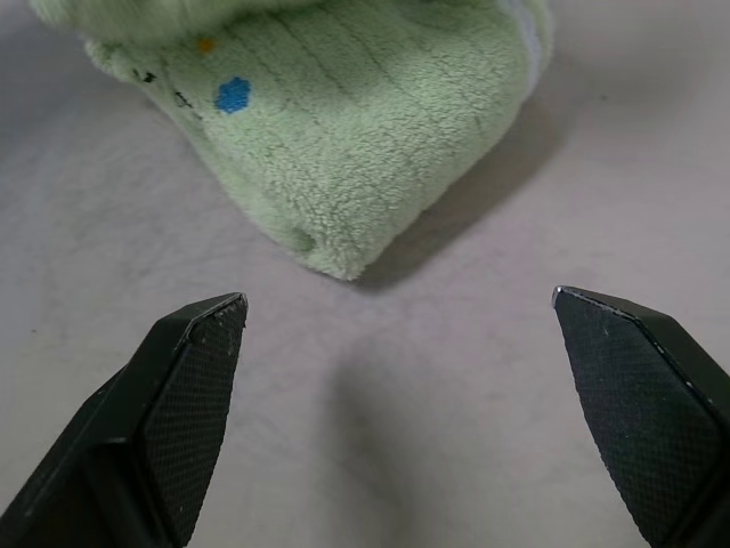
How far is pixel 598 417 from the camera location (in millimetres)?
83

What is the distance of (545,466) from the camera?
0.377ft

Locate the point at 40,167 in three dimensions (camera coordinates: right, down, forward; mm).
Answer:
(-119, -39, 164)

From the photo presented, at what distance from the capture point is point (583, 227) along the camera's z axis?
14.4 cm

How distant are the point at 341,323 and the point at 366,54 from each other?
3.15 inches

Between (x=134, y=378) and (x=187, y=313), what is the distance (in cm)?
1.9

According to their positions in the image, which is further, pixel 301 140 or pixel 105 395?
pixel 301 140

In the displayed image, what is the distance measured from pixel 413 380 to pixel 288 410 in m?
0.04

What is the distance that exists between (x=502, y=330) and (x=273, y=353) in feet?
0.22

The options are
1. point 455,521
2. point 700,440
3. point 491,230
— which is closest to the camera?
point 700,440

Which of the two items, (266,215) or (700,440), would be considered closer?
(700,440)

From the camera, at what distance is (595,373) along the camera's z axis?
8.5 centimetres

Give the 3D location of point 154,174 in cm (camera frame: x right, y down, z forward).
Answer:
(-7.5, -3.6, 16.0)

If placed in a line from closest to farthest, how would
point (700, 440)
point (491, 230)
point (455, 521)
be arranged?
1. point (700, 440)
2. point (455, 521)
3. point (491, 230)

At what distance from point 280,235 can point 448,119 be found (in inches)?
2.37

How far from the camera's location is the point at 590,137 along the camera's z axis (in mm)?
160

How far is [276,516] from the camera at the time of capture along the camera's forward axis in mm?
112

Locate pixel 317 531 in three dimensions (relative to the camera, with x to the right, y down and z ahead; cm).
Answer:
(-1.1, 6.4, 11.1)

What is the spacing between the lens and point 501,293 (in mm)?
135

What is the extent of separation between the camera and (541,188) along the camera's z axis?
0.490 feet

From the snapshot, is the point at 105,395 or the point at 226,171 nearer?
the point at 105,395

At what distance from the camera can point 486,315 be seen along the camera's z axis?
13.2cm

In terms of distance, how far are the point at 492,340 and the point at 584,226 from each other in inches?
1.99
